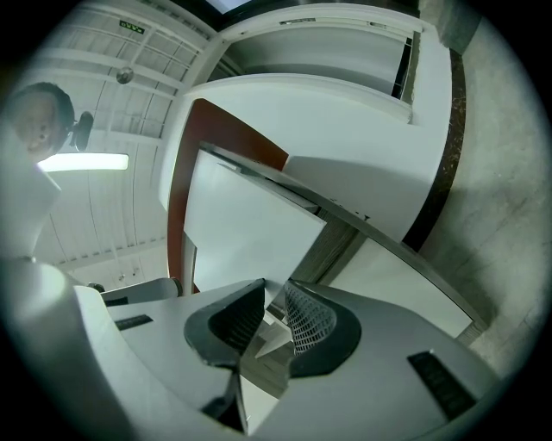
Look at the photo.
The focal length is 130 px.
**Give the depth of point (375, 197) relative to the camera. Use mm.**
Around 438 millimeters.

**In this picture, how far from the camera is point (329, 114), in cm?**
It's 46.2 centimeters away.

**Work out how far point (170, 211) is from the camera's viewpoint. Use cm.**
Its depth is about 25.8 centimeters.

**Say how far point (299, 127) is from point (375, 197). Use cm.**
That's roughly 45.2 centimeters.

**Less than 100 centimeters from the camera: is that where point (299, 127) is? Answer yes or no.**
Yes

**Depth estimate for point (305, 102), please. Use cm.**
The camera is 49.4 centimeters from point (305, 102).

